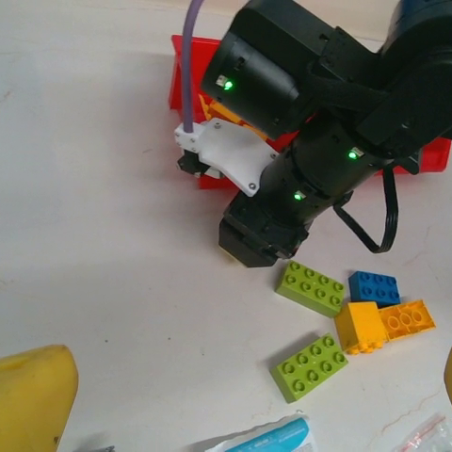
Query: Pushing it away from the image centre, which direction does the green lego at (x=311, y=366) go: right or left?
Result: right
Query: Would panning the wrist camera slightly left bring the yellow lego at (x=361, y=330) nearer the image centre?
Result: no
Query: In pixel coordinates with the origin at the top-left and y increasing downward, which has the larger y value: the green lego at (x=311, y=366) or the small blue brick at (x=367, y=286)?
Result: the green lego
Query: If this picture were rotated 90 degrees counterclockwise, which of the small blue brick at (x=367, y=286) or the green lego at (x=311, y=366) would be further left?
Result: the small blue brick
